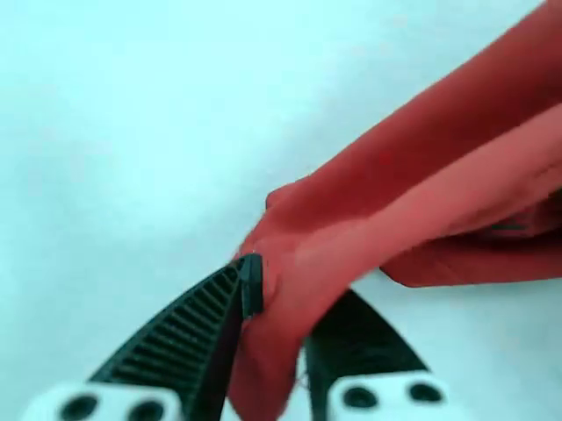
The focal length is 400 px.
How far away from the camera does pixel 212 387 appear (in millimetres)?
89

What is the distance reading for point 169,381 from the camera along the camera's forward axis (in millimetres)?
80

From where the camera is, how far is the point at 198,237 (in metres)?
0.18

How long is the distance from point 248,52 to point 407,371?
0.473 feet

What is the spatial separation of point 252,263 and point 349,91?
0.09 metres

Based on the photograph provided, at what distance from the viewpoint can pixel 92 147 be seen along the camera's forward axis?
188 millimetres

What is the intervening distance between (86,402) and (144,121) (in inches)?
5.39

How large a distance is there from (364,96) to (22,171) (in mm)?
167

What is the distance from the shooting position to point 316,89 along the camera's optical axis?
6.68 inches

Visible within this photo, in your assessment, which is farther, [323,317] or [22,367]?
[22,367]

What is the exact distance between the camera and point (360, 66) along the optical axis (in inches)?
6.55

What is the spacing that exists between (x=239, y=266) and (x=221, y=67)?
0.10m

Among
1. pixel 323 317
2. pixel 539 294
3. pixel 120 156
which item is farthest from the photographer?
pixel 120 156

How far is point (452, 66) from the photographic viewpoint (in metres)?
0.16

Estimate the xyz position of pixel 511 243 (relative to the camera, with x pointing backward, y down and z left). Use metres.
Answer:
(-0.149, 0.012, -0.086)

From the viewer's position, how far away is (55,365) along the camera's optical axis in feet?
0.64

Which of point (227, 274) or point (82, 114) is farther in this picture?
point (82, 114)

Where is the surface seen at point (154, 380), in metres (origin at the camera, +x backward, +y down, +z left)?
(-0.080, 0.034, 0.025)

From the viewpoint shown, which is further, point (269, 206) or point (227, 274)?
point (269, 206)

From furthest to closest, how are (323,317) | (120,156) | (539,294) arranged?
(120,156) → (539,294) → (323,317)

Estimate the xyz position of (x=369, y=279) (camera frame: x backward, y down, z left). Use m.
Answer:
(-0.168, 0.029, -0.038)

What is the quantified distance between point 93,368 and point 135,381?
13.4cm

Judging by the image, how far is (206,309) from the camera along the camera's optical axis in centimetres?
10.3
